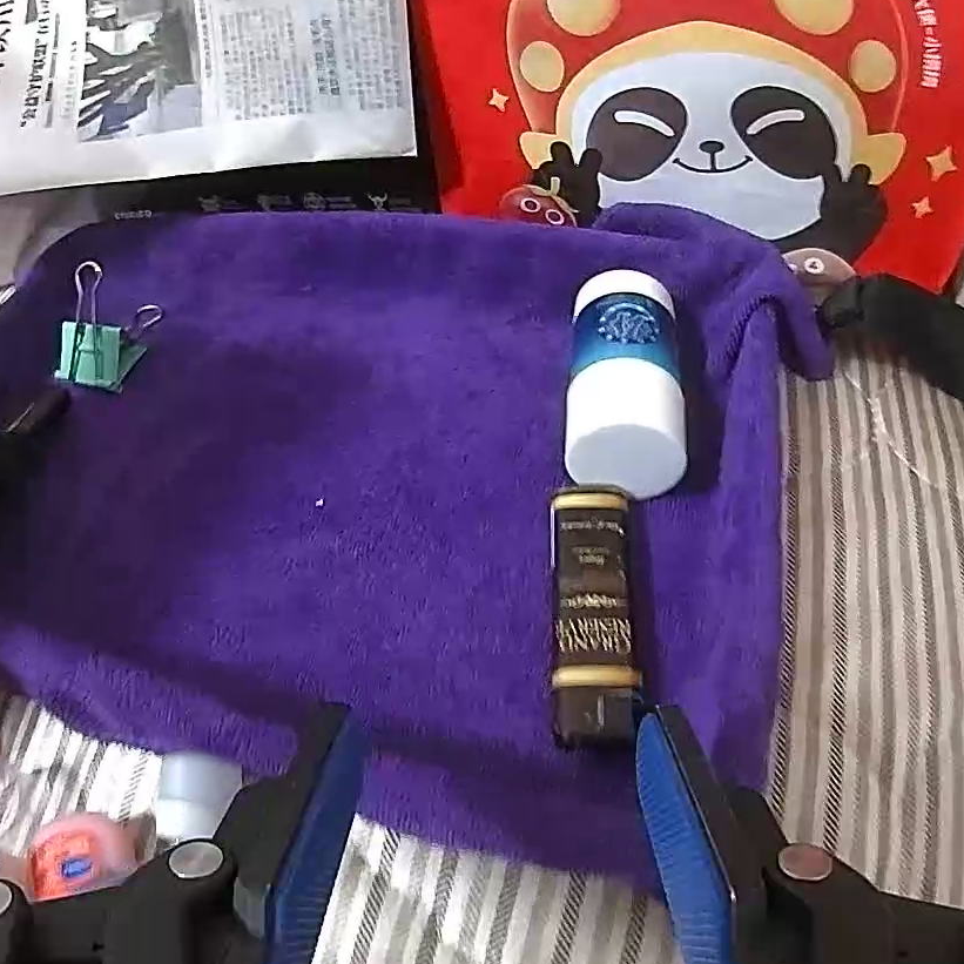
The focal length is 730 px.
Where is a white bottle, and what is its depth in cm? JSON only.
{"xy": [627, 388], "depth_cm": 20.4}
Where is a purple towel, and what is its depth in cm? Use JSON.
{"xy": [345, 493], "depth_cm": 23.2}
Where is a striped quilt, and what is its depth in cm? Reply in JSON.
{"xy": [932, 634], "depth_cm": 19.4}
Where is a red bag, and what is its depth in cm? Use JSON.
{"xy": [733, 12], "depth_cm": 18.8}
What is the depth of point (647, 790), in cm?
10.9
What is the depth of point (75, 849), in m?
0.155
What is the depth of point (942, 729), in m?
0.177
